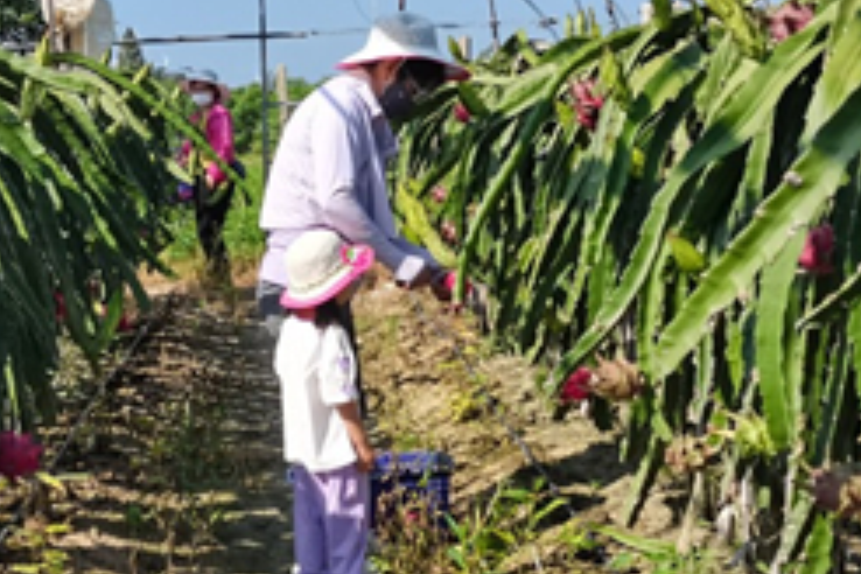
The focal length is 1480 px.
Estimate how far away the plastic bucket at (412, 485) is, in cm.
358.6
